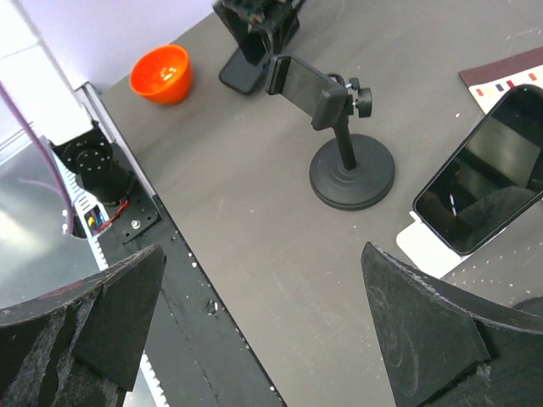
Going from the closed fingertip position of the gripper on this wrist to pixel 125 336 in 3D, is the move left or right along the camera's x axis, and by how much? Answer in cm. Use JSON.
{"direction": "left", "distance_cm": 4.5}

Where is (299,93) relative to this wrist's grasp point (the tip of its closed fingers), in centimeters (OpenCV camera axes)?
(2.8, -11.8, 14.0)

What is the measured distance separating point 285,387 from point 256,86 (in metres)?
0.441

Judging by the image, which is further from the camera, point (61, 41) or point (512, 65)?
point (61, 41)

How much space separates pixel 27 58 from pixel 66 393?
380 mm

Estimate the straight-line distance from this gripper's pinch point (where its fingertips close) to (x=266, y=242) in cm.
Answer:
29.6

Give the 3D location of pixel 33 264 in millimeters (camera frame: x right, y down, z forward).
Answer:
(-384, 93, 531)

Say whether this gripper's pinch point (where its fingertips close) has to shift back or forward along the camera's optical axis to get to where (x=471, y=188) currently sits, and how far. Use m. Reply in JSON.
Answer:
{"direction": "forward", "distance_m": 0.150}

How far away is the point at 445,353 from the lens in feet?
0.263

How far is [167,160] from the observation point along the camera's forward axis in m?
0.550

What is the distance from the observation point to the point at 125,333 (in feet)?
0.361

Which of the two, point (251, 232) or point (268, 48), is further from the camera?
point (268, 48)

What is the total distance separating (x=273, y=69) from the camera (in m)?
0.287

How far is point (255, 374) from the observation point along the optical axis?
0.379m

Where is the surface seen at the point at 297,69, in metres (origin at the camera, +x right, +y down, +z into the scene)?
(0.022, -0.116, 0.283)

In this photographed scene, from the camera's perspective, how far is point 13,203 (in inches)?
23.70

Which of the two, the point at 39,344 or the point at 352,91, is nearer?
the point at 39,344

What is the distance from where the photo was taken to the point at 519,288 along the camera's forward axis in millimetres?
347

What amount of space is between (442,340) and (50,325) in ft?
0.299

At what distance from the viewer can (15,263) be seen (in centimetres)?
54.1

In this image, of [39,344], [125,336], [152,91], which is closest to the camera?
[39,344]

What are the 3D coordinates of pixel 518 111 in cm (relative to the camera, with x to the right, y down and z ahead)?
(19.4, -7.4, 25.7)

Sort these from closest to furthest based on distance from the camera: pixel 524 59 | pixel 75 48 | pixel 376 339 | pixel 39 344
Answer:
pixel 39 344 → pixel 376 339 → pixel 524 59 → pixel 75 48

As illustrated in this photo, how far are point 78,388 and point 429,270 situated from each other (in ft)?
1.204

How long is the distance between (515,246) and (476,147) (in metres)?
0.154

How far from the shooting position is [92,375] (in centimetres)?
8.9

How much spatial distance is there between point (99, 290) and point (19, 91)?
364mm
